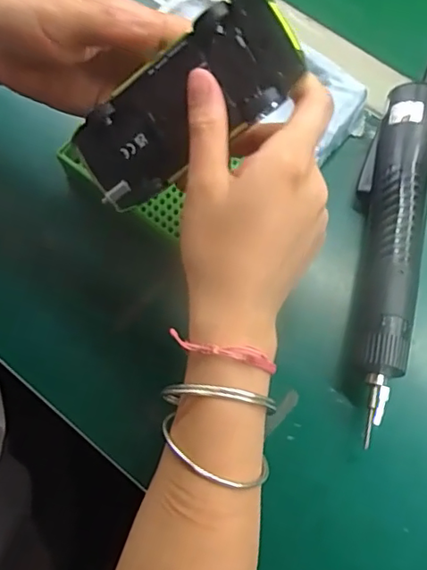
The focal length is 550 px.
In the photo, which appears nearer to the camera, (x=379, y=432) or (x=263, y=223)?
(x=263, y=223)

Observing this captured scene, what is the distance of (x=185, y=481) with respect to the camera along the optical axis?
26.3 cm

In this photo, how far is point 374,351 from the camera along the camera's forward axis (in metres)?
0.31

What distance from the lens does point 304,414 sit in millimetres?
330

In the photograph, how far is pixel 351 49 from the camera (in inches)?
16.80

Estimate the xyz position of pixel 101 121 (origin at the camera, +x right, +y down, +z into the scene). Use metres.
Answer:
(-0.058, -0.086, 0.303)

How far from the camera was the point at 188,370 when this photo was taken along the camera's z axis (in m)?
0.27

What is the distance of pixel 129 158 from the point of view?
30.4 cm

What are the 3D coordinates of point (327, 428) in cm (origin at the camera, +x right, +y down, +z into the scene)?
(7.0, 8.7, 32.7)

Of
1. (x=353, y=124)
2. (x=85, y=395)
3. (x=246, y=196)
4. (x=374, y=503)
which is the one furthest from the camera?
(x=353, y=124)

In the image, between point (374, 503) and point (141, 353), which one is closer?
point (374, 503)

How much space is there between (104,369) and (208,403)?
12.0 cm

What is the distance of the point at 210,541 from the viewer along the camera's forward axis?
0.839 feet

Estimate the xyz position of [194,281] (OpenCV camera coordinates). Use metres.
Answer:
(-0.009, -0.001, 0.266)

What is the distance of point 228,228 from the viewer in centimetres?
25.8

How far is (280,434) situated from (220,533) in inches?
3.35

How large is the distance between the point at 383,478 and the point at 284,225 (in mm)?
167

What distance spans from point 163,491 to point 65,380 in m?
0.12

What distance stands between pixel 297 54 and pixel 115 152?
10.7 cm

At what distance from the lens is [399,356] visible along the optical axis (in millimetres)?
313

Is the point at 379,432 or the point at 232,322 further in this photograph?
the point at 379,432

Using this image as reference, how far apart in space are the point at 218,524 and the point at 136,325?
147 mm

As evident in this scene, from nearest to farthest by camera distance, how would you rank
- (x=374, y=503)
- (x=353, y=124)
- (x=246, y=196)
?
(x=246, y=196), (x=374, y=503), (x=353, y=124)
